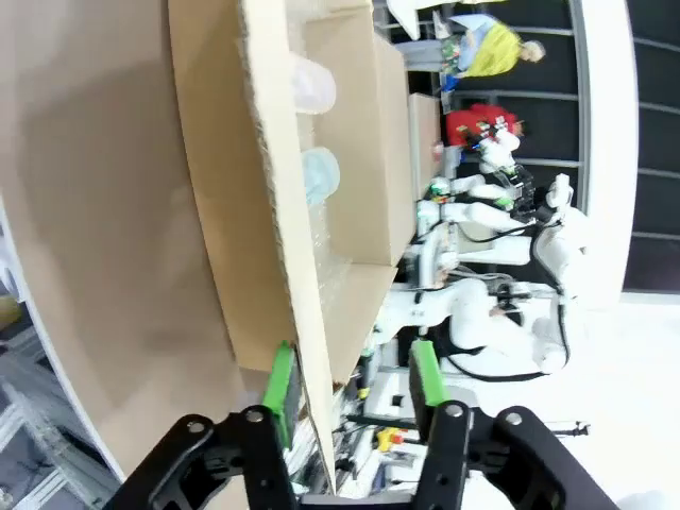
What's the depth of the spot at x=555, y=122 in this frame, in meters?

3.988 meters

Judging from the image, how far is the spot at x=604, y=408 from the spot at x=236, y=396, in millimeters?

3865 millimeters

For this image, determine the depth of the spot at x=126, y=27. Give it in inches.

7.6 inches

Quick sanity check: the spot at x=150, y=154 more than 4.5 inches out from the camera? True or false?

true

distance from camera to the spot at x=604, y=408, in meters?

2.873 meters

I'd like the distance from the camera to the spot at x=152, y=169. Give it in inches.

9.3 inches

